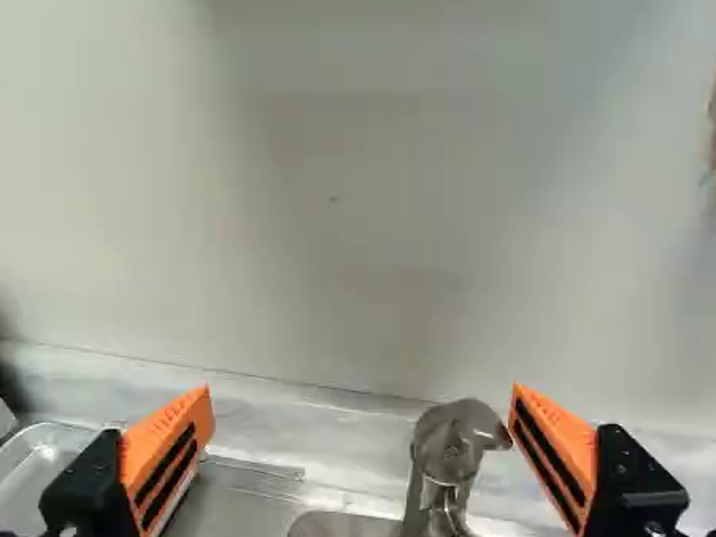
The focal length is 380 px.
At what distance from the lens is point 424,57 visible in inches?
9.35

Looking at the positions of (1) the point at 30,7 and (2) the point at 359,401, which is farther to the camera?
(2) the point at 359,401

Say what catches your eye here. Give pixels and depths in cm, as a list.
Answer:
- curved metal tap (453, 501): 23.6 cm

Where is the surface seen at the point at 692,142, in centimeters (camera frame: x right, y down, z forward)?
(19.8, -7.4, 23.0)

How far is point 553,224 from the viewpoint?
267 mm

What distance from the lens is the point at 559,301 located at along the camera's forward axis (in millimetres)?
292

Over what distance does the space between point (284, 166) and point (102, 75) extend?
14.0 cm

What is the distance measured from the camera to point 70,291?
38.7 cm

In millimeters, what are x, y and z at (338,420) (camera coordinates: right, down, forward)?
(-19, 155, 370)

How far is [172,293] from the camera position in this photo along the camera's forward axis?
0.363 m

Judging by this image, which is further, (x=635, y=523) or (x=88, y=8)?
(x=88, y=8)

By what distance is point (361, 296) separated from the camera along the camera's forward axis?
0.325 m

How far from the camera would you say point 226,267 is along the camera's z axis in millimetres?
337

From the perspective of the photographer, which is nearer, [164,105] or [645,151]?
[645,151]

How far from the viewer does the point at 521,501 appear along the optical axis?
347mm

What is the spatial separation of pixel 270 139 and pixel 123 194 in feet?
0.471

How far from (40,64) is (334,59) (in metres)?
0.216

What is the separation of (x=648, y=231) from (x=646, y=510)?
0.707 feet
